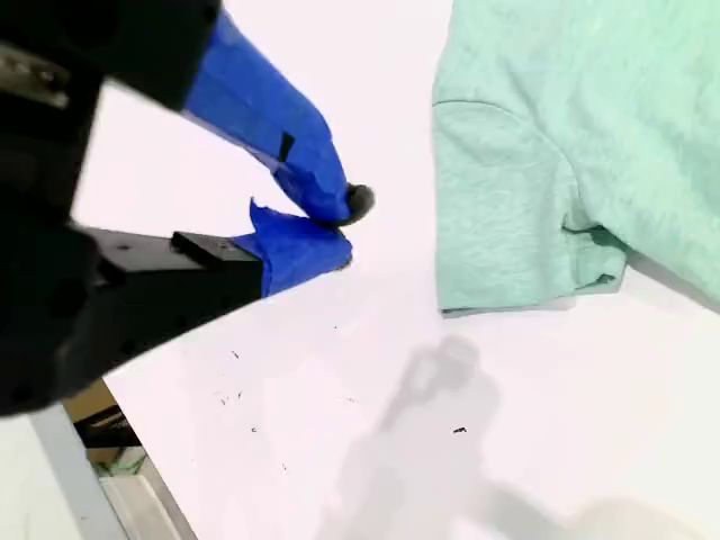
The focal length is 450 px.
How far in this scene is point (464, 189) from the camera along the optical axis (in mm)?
172

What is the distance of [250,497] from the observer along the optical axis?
221 millimetres

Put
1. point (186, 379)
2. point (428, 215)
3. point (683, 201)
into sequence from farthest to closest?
point (186, 379) > point (428, 215) > point (683, 201)

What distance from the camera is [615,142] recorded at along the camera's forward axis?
0.138 m

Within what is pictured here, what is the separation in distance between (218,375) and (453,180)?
169 mm

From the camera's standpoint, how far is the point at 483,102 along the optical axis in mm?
165

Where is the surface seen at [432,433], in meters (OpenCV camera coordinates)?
(0.026, 0.060, 0.169)

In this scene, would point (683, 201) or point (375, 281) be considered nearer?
point (683, 201)

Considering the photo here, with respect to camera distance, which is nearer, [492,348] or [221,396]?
[492,348]

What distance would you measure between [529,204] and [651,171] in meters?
0.038

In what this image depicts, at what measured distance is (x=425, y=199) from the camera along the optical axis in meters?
0.184

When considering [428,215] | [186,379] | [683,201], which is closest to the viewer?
[683,201]

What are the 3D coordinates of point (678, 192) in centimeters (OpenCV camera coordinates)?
(9.2, -2.4, 12.9)

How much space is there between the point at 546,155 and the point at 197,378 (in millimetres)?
221

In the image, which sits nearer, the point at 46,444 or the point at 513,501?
the point at 513,501

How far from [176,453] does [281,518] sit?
0.094 metres

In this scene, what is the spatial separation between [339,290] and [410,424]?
67 mm

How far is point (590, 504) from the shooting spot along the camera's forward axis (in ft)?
0.446

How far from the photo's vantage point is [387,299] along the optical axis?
0.189 metres

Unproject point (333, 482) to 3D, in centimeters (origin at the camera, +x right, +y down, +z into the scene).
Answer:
(-1.3, 9.0, 19.2)

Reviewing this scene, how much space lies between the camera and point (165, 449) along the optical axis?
0.886 feet

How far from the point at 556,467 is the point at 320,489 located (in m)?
0.103

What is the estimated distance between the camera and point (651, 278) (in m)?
0.133
